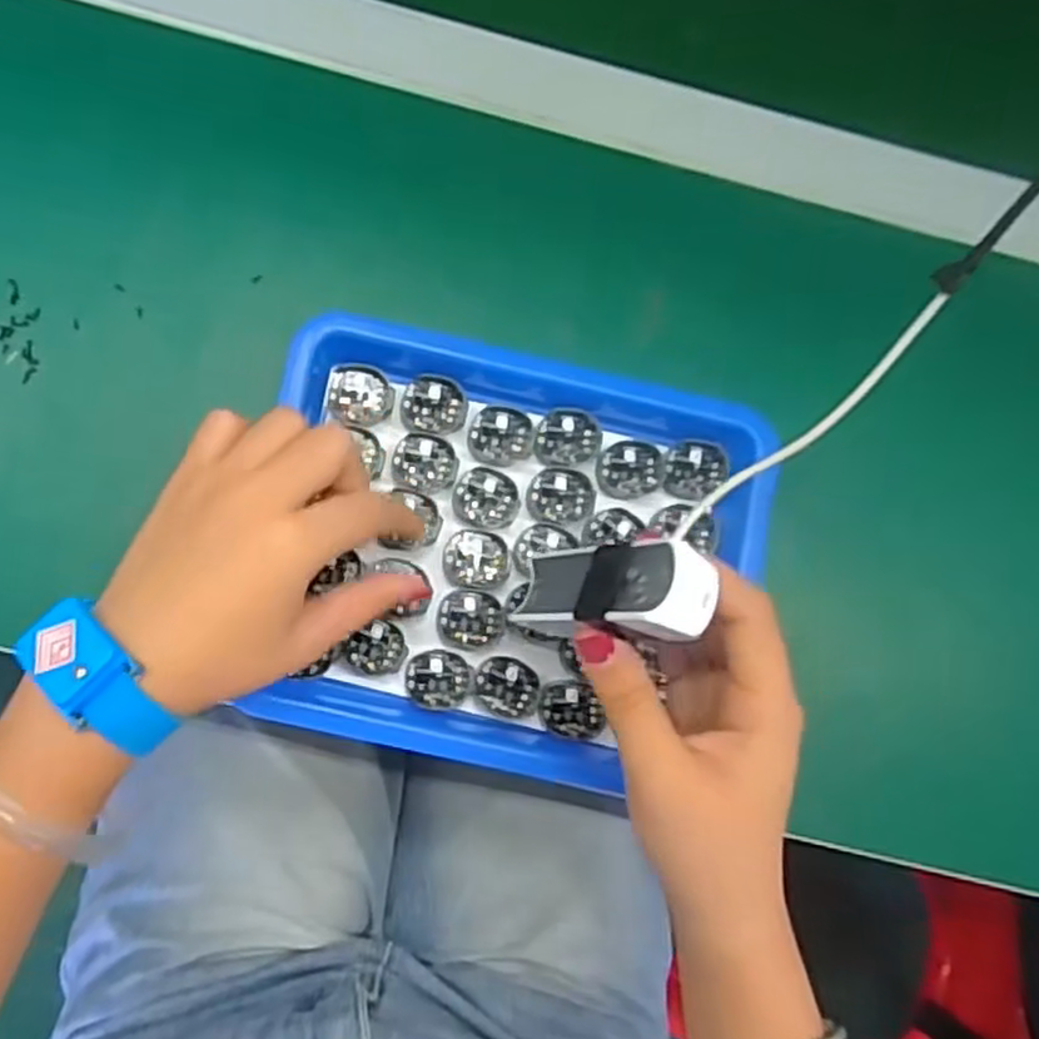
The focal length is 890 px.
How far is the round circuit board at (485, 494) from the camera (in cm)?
39.0
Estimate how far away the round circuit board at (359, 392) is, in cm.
39.1
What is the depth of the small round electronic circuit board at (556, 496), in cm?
39.7
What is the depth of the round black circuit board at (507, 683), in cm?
38.2
